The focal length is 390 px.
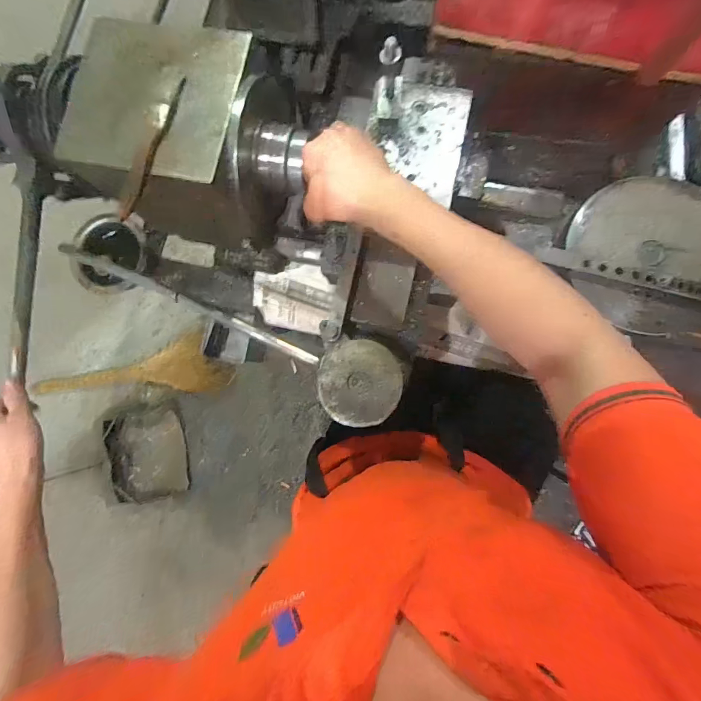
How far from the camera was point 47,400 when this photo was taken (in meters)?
1.39

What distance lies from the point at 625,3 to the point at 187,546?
66.75 inches

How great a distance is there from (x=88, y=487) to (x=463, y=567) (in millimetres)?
1535

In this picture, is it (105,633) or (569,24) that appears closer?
(569,24)

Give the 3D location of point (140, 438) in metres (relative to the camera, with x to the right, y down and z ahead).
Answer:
(-0.778, 0.325, 1.421)

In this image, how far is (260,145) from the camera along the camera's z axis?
406mm

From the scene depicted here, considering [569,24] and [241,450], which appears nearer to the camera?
[569,24]

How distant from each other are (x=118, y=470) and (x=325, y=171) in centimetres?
144.3

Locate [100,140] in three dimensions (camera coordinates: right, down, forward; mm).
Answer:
(-252, -211, 387)

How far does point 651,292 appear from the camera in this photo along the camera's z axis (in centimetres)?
45.7

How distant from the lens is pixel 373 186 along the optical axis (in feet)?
1.13

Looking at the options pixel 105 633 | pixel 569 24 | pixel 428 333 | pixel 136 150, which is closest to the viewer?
pixel 136 150

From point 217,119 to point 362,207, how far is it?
0.17 metres

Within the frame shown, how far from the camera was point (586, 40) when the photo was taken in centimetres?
43.7

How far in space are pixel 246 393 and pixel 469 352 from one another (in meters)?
1.00

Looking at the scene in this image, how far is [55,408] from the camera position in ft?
4.54

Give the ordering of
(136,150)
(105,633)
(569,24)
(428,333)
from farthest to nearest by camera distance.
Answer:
(105,633) → (428,333) → (569,24) → (136,150)

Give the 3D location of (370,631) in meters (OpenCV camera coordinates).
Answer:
(0.010, 0.142, 0.195)

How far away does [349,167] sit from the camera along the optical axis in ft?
1.15

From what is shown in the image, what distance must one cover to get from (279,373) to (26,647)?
1.07 m

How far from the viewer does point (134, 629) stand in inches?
51.56

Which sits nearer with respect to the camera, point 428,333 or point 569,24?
point 569,24

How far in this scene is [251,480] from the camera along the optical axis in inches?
54.93
